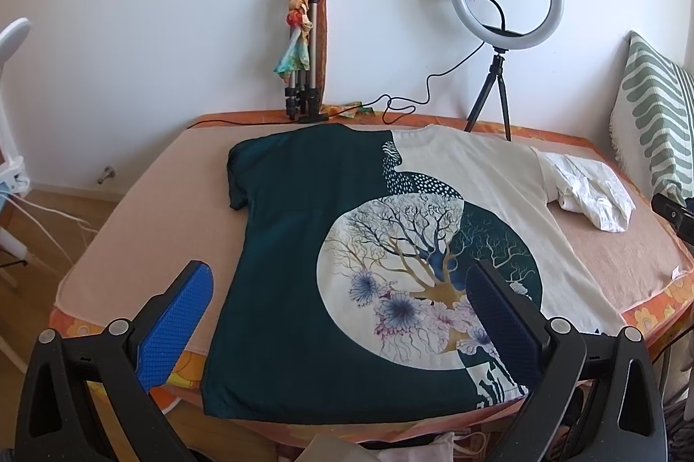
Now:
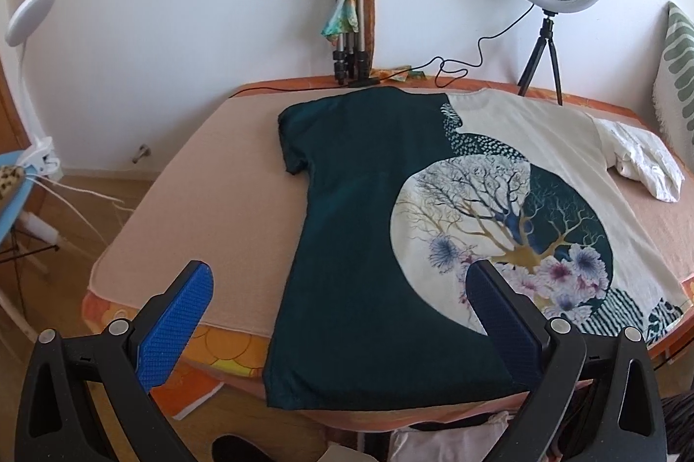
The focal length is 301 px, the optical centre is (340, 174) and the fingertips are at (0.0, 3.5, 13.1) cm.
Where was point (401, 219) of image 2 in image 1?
[327, 255]
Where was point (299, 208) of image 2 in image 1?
[237, 242]
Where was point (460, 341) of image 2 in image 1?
[373, 368]
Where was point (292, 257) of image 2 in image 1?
[228, 287]
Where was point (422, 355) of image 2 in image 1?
[338, 379]
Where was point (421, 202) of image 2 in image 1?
[348, 240]
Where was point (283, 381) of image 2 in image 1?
[217, 393]
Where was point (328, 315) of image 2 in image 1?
[256, 339]
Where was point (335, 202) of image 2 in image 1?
[270, 238]
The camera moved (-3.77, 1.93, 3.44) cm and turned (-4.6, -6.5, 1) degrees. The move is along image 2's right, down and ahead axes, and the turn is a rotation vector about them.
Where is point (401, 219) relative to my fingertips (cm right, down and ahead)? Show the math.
In image 1: (327, 255)
Lens distortion: small
With the camera's turn undone = (327, 255) rotated by (4.6, 6.5, -1) degrees = (362, 230)
Shift in x = 362 - 401 = -39 px
Pixels from centre = 362 - 340 = 22 px
Depth = (focal length × move right - pixels from centre × move ahead) / shift = (301 × (-3.77) - 22 × 3.44) / (-39) = (-1134.77 - 75.68) / (-39) = -1210.45 / (-39) = 31.0 cm
Right of the camera ≈ 6.5 cm
Down from the camera ≈ 4.7 cm
Offset = (right, down, depth) - fingertips = (6.5, 4.7, 31.0) - (0.0, 3.5, 13.1) = (6.5, 1.2, 17.9) cm
Would the fingertips close on that exact spot? no
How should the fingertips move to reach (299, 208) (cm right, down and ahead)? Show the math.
In image 1: (237, 242)
Lens distortion: too large to triangulate
Depth by eye ≈ 34.3 cm
Right of the camera = (x - centre x) × depth / focal length = (299 - 340) × 34.3 / 301 = -4.7 cm
Down from the camera = (y - centre y) × depth / focal length = (208 - 174) × 34.3 / 301 = 3.9 cm
Offset = (right, down, depth) - fingertips = (-4.7, 3.9, 34.3) - (0.0, 3.5, 13.1) = (-4.7, 0.4, 21.2) cm
Would the fingertips close on that exact spot? no
